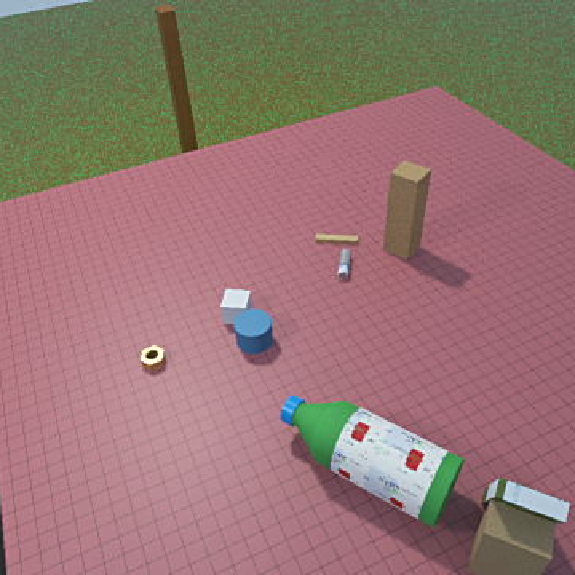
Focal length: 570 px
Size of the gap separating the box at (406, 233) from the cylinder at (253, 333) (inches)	8.9
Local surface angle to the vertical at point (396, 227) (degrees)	0
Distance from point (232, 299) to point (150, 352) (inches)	4.7
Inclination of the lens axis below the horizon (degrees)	43
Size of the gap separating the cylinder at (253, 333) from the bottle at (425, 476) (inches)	4.0
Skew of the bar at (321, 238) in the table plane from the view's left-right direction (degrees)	8
